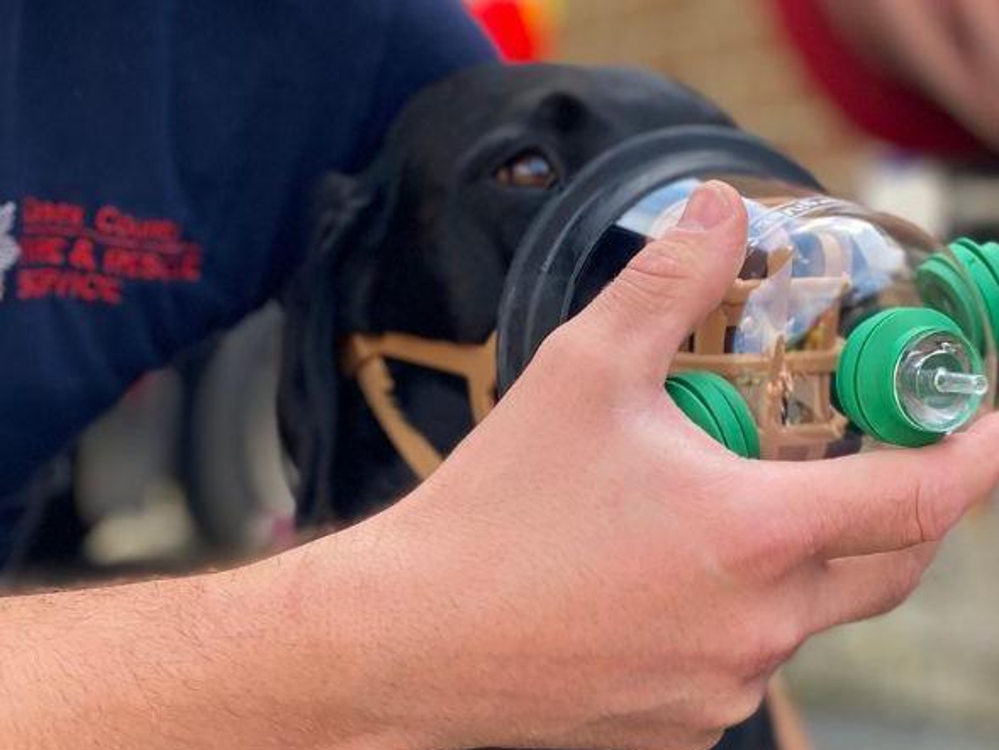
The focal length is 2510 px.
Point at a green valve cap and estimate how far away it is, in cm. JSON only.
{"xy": [909, 377], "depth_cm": 67.1}
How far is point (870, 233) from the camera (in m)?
0.766
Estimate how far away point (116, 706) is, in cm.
65.0
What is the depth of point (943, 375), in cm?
68.1
